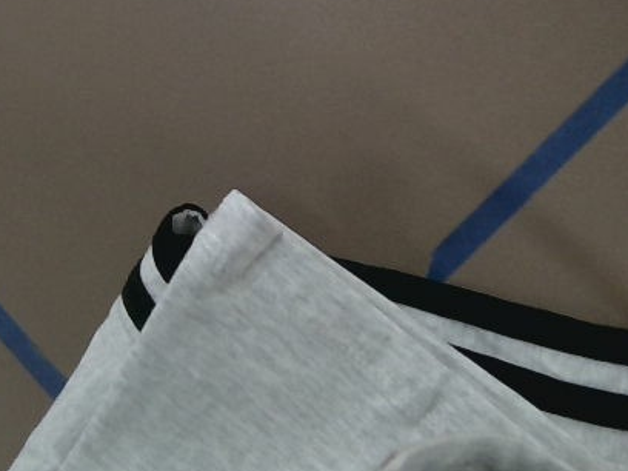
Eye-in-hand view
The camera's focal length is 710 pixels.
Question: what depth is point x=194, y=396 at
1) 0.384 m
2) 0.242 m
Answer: 2) 0.242 m

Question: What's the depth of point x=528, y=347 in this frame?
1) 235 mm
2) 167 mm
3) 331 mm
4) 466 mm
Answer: 1) 235 mm

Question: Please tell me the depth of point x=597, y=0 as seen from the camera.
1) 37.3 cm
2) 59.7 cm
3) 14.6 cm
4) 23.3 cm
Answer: 4) 23.3 cm

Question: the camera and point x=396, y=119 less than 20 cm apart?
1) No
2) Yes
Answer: 1) No

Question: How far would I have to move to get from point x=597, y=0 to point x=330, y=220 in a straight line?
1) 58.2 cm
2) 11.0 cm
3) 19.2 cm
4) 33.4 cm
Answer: 2) 11.0 cm

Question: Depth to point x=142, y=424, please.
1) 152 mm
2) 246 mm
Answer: 2) 246 mm

